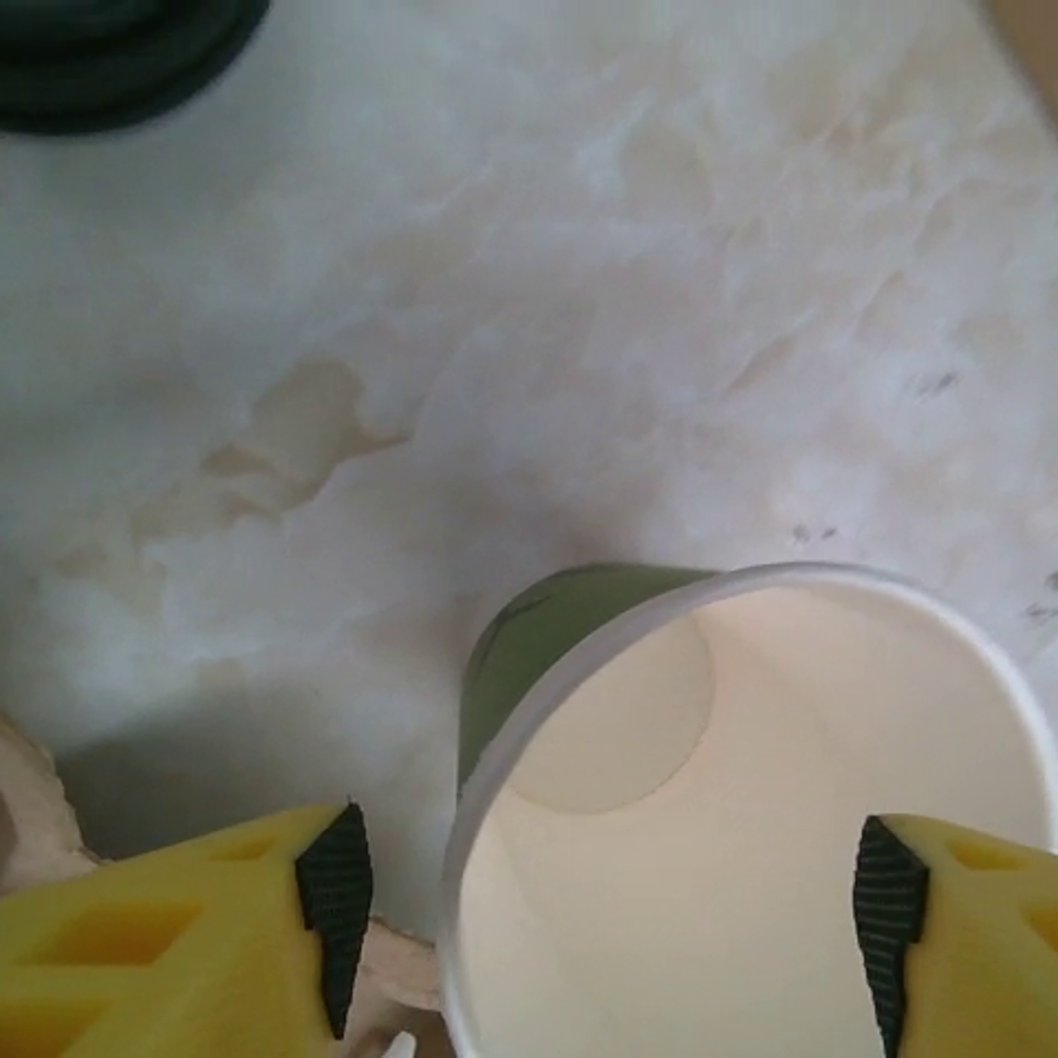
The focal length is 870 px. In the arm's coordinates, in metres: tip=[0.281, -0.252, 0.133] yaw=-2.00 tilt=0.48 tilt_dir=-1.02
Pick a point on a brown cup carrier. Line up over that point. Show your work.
Brown cup carrier: pixel (16, 832)
Spot straight below the gripper: (476, 655)
Gap right in the picture ≈ -0.086 m
Gap up in the picture ≈ -0.022 m
Picture right, in the arm's axes = (cos(yaw), sin(yaw)) = (cos(-2.00), sin(-2.00)) = (-0.416, -0.909)
Picture up, in the arm's axes = (-sin(yaw), cos(yaw)) = (0.909, -0.416)
Move = gap right × picture right + gap up × picture up = -0.086 × (-0.416, -0.909) + (-0.022) × (0.909, -0.416) = (0.016, 0.087) m
New position = tip + move = (0.281, -0.252) + (0.016, 0.087) = (0.297, -0.165) m
Distance to move = √(0.016² + 0.087²) = 0.088 m
Already lined up (within 0.02 m)? 0.088 ≥ 0.02, so no
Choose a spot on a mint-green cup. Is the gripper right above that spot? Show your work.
Mint-green cup: pixel (682, 737)
Spot straight below the gripper: (476, 655)
Gap right in the picture ≈ 0.053 m
Gap up in the picture ≈ -0.025 m
Picture right, in the arm's axes = (cos(yaw), sin(yaw)) = (cos(-2.00), sin(-2.00)) = (-0.416, -0.909)
Picture up, in the arm's axes = (-sin(yaw), cos(yaw)) = (0.909, -0.416)
Move = gap right × picture right + gap up × picture up = 0.053 × (-0.416, -0.909) + (-0.025) × (0.909, -0.416) = (-0.045, -0.038) m
New position = tip + move = (0.281, -0.252) + (-0.045, -0.038) = (0.236, -0.290) m
Distance to move = √((-0.045)² + (-0.038)²) = 0.059 m
Lined up (within 0.02 m)? 0.059 ≥ 0.02, so no
